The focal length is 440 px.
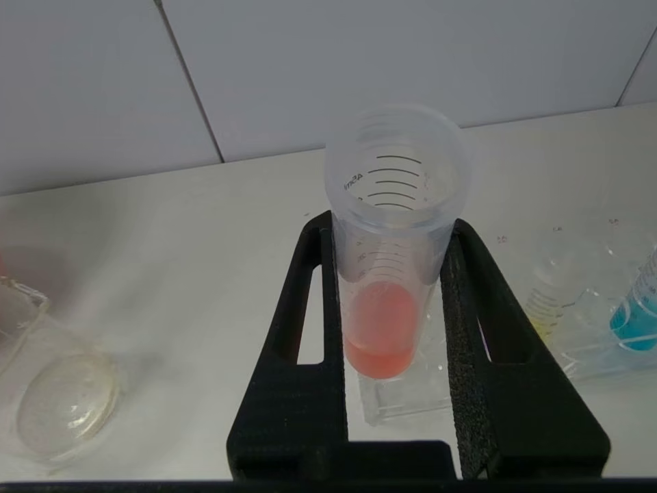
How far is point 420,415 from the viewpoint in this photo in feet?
0.94

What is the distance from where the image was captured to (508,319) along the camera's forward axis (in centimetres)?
8.7

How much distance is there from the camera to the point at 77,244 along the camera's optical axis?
15.64 inches

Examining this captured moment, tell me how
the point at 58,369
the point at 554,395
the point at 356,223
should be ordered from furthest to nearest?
the point at 58,369
the point at 356,223
the point at 554,395

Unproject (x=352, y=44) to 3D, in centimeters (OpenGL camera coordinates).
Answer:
(1.9, 16.0, -34.7)

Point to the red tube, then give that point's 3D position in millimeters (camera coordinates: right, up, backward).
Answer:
(390, 273), at (15, -7, -108)

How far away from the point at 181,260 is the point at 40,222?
149mm

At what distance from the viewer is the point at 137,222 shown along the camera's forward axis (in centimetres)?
40.4

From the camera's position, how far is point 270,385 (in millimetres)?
77

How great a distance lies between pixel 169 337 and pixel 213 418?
0.239 feet

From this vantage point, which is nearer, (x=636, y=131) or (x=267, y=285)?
(x=267, y=285)

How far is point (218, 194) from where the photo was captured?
414 millimetres

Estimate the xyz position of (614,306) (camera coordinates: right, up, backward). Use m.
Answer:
(0.208, -0.043, -0.307)

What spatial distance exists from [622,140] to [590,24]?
116 mm

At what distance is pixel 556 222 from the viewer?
358 mm

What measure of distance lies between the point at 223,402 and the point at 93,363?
0.343ft

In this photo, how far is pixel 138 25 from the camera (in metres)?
0.32

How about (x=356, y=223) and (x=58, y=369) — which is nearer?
(x=356, y=223)
